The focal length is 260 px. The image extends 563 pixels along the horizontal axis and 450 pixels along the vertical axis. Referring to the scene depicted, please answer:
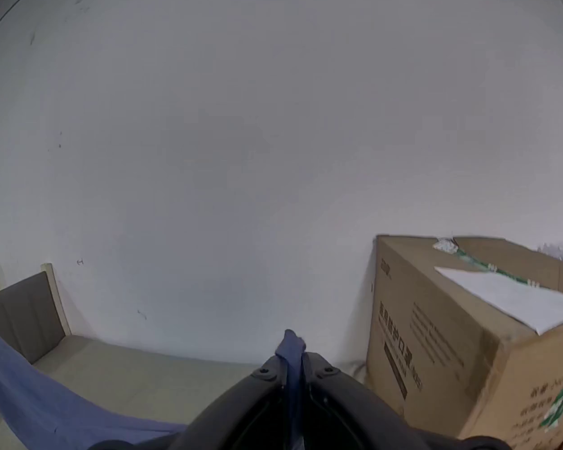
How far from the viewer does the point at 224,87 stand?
0.777 metres

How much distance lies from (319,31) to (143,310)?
124.2 cm

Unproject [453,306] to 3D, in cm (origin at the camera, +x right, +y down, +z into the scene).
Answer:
(24.5, 11.2, 29.7)

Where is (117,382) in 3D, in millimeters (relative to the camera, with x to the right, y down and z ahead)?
(-629, 569, 709)

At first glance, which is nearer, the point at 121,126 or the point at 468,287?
the point at 468,287

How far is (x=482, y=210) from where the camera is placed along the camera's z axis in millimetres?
748

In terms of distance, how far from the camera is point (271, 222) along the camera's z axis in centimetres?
82.8

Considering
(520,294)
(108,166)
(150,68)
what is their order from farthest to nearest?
(108,166)
(150,68)
(520,294)

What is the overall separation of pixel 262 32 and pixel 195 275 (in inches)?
35.28

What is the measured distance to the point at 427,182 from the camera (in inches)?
29.85

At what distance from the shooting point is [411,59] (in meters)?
0.693

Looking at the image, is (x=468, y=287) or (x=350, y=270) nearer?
(x=468, y=287)

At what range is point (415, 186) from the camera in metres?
0.766

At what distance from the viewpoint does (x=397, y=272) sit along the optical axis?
0.566 m

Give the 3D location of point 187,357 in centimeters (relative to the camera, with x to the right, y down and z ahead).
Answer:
(-40.0, 53.6, 91.8)

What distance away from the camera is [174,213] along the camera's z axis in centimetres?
85.4

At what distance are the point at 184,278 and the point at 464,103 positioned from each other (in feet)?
3.945

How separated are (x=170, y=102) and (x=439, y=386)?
1.072m

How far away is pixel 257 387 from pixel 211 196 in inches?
31.77

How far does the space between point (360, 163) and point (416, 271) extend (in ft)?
1.432

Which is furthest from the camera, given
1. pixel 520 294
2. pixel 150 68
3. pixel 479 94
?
pixel 150 68

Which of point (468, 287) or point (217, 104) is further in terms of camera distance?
point (217, 104)

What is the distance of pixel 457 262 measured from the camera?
482mm
